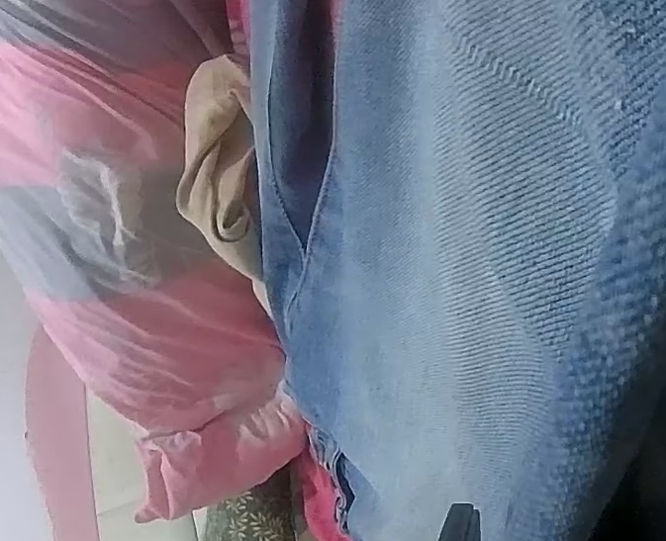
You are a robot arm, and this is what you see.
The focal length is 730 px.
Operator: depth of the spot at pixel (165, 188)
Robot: Depth: 72.6 cm.
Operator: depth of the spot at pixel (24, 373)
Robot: Depth: 161.4 cm.
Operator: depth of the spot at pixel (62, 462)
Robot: Depth: 138.1 cm.
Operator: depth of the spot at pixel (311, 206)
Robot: Depth: 33.2 cm.
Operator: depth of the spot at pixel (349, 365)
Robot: Depth: 27.5 cm.
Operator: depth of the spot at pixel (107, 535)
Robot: Depth: 124.2 cm.
